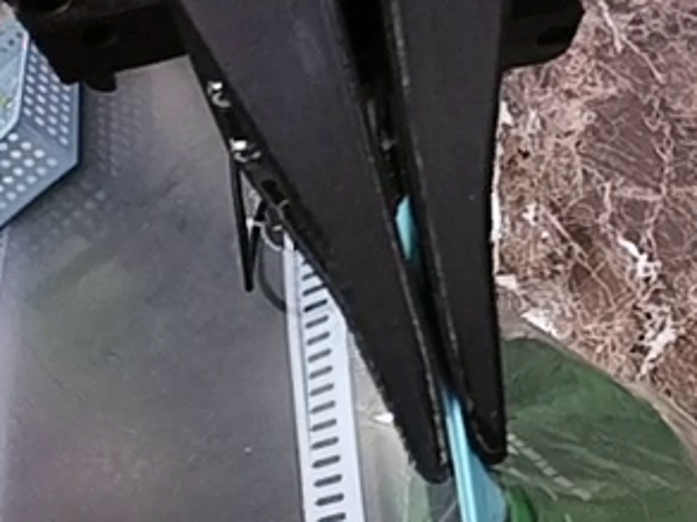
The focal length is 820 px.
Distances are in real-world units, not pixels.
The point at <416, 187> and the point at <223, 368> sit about 0.434 metres from each other.
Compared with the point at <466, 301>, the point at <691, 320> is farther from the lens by 0.266 metres.
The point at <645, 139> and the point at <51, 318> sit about 0.478 metres from each other.
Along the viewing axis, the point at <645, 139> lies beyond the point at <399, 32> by 0.323 metres.
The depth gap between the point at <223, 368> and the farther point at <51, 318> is 0.128 metres.
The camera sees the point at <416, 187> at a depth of 0.100 metres.
